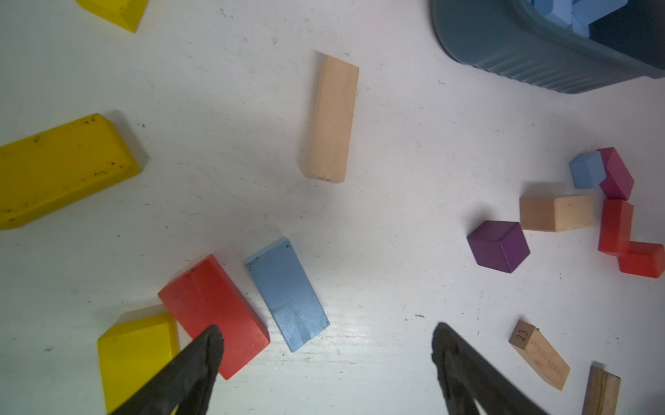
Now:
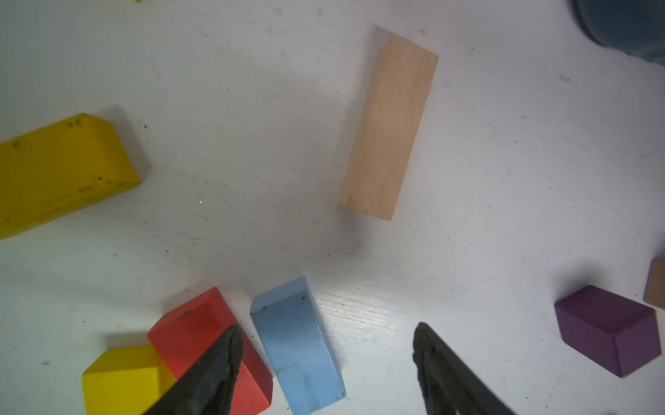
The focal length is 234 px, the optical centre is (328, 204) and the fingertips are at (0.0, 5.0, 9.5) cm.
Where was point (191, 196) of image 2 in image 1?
[185, 180]
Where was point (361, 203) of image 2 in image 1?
[320, 169]
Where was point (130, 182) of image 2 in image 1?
[135, 168]
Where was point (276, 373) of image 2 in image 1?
[272, 313]
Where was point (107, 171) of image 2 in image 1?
[119, 157]
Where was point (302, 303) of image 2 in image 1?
[287, 250]
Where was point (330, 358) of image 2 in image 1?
[314, 293]
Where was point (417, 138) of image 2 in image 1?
[354, 125]
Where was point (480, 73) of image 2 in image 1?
[388, 80]
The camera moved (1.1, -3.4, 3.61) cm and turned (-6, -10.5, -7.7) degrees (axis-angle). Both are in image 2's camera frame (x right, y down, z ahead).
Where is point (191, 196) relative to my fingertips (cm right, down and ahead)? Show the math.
In image 1: (185, 180)
Lens distortion: small
Corrected for the turn = (185, 180) rotated by (6, 10.5, 7.7) degrees = (242, 143)
Parallax in y = 143 - 196 = -53 px
Pixels from centre = 143 - 204 = -61 px
Depth = (focal length * move down - pixels from centre * move ahead) / parallax = (234 * (-3.4) - (-61) * 3.61) / (-53) = (-795.6 - (-220.21)) / (-53) = -575.39 / (-53) = 10.9 cm
Right of the camera = (x - centre x) * depth / focal length = (191 - 328) * 10.9 / 234 = -6.4 cm
Down from the camera = (y - centre y) * depth / focal length = (196 - 204) * 10.9 / 234 = -0.4 cm
Offset = (right, down, depth) - fingertips = (-6.4, -0.4, 10.9) - (0.0, 5.0, 9.5) = (-6.4, -5.4, 1.4) cm
Between the fingers? no
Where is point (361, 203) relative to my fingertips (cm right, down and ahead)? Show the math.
In image 1: (320, 169)
Lens distortion: small
Corrected for the turn = (320, 169) rotated by (6, 10.5, 7.7) degrees = (370, 145)
Parallax in y = 145 - 203 = -58 px
Pixels from centre = 145 - 204 = -59 px
Depth = (focal length * move down - pixels from centre * move ahead) / parallax = (234 * (-3.4) - (-59) * 3.61) / (-58) = (-795.6 - (-212.99)) / (-58) = -582.61 / (-58) = 10.0 cm
Right of the camera = (x - centre x) * depth / focal length = (361 - 328) * 10.0 / 234 = 1.4 cm
Down from the camera = (y - centre y) * depth / focal length = (203 - 204) * 10.0 / 234 = 0.0 cm
Offset = (right, down, depth) - fingertips = (1.4, 0.0, 10.0) - (0.0, 5.0, 9.5) = (1.4, -5.0, 0.5) cm
Between the fingers? no
